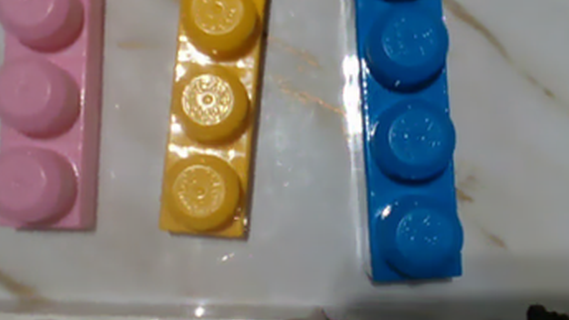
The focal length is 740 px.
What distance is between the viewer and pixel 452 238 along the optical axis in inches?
9.40

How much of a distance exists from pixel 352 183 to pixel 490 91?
0.07 metres

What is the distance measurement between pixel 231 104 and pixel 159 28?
0.198ft

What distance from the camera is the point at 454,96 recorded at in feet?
0.97

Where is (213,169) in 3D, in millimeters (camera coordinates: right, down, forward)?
(-25, 3, 259)

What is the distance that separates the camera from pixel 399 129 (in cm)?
24.1

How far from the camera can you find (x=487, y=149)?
29.5cm

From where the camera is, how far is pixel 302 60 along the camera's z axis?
0.30m

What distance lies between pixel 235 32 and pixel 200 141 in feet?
0.13

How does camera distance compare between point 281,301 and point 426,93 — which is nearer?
point 426,93

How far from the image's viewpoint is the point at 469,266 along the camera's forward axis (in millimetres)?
293

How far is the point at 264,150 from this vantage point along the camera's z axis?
0.30 m

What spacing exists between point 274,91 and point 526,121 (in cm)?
10.1

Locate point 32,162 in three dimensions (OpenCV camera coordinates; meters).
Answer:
(-0.087, 0.001, 0.259)

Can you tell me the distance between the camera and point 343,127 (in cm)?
29.7

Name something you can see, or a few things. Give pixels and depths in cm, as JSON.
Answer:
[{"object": "orange-yellow brick", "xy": [208, 65], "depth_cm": 27.4}, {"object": "blue brick", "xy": [408, 96], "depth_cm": 25.6}, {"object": "pink brick", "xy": [42, 53], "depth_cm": 27.8}]
